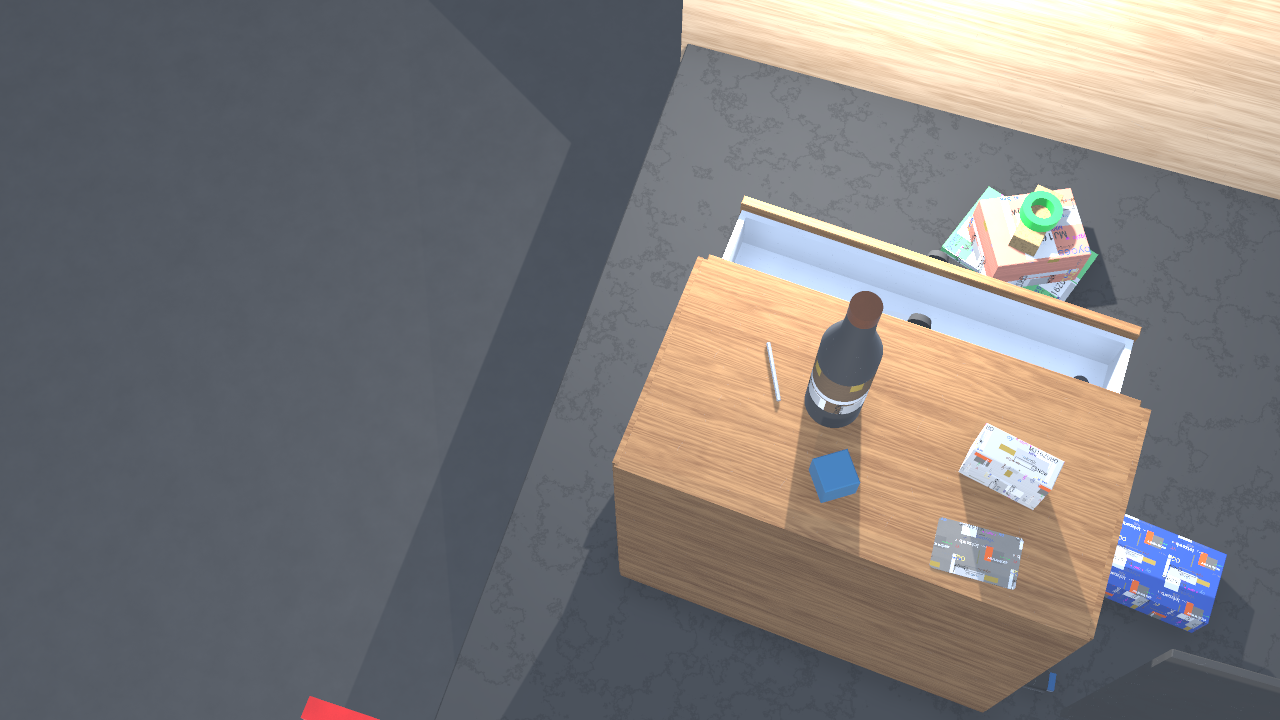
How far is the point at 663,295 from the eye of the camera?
1.958 meters

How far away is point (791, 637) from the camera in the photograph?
1.746 meters

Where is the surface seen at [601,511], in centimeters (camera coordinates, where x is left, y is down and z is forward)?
(5.2, 20.6, 182.9)

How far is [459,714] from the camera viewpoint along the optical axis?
1.723m

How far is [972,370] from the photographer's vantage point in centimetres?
142.3

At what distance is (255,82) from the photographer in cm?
291.9

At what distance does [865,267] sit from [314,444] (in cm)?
134.7

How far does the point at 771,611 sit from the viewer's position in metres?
1.666

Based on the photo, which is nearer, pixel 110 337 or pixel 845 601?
pixel 845 601

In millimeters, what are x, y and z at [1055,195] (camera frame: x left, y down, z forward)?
(-580, -230, 1878)

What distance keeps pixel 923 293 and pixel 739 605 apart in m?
0.453

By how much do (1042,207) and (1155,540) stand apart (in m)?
0.476

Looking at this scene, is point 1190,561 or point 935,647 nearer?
point 935,647

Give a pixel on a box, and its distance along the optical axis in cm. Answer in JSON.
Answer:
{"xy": [1017, 265], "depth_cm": 187.6}

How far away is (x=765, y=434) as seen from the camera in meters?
1.395

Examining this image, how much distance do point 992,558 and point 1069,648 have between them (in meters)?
0.123

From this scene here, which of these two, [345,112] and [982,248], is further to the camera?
[345,112]

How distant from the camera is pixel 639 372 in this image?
191.0cm
